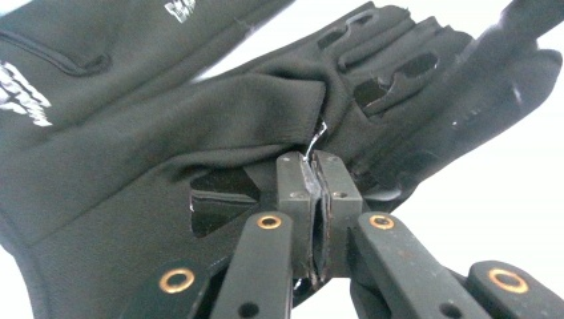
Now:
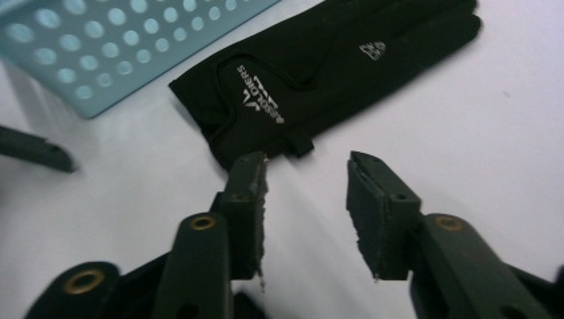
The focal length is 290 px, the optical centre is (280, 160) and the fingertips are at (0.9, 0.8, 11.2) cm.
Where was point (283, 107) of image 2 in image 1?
[55, 102]
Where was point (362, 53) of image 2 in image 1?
[168, 15]
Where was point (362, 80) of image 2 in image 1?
[166, 52]
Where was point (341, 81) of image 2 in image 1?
[138, 57]
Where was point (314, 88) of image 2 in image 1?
[105, 69]
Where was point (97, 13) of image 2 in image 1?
out of view
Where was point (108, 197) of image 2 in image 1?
out of view
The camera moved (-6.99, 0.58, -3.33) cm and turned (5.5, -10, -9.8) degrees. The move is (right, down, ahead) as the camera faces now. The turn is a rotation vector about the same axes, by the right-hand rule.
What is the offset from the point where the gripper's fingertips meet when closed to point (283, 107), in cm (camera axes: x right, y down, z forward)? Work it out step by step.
In image 1: (55, 102)
Lens distortion: small
Corrected for the turn = (55, 102) rotated by (-5.5, 10, 9.8) degrees = (139, 106)
Shift in x = 139 - 283 = -144 px
Pixels from centre = 139 - 280 = -141 px
Depth = (focal length * move right - pixels from centre * move ahead) / shift = (290 * (-6.99) - (-141) * (-3.33)) / (-144) = (-2027.1 - 469.53) / (-144) = -2496.63 / (-144) = 17.3 cm
Right of the camera = (x - centre x) * depth / focal length = (283 - 280) * 17.3 / 290 = 0.2 cm
Down from the camera = (y - centre y) * depth / focal length = (107 - 160) * 17.3 / 290 = -3.2 cm
Offset = (right, down, depth) - fingertips = (0.2, -3.2, 17.3) - (0.9, 0.8, 11.2) = (-0.7, -4.0, 6.1) cm
Between the fingers? no
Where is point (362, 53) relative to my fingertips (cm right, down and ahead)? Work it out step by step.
In image 1: (168, 15)
Lens distortion: small
Corrected for the turn = (168, 15) rotated by (-5.5, 10, 9.8) degrees = (248, 42)
Shift in x = 248 - 362 = -114 px
Pixels from centre = 248 - 280 = -32 px
Depth = (focal length * move right - pixels from centre * move ahead) / shift = (290 * (-6.99) - (-32) * (-3.33)) / (-114) = (-2027.1 - 106.56) / (-114) = -2133.66 / (-114) = 18.7 cm
Right of the camera = (x - centre x) * depth / focal length = (362 - 280) * 18.7 / 290 = 5.3 cm
Down from the camera = (y - centre y) * depth / focal length = (53 - 160) * 18.7 / 290 = -6.9 cm
Offset = (right, down, depth) - fingertips = (5.3, -6.9, 18.7) - (0.9, 0.8, 11.2) = (4.4, -7.7, 7.5) cm
Between the fingers? no
